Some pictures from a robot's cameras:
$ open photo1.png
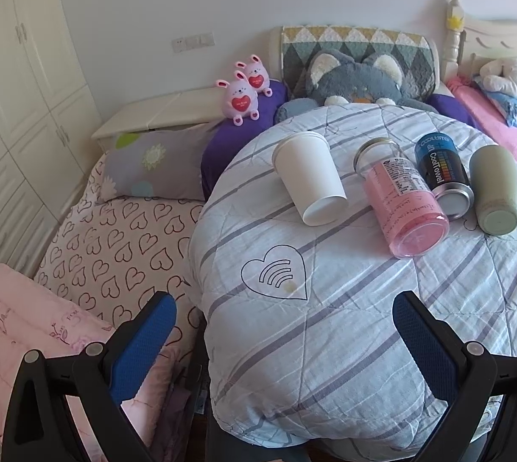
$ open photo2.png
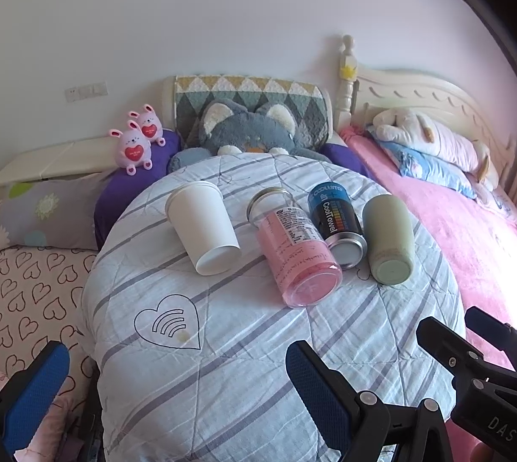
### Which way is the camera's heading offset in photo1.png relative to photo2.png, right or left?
left

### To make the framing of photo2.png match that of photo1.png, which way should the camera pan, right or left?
left

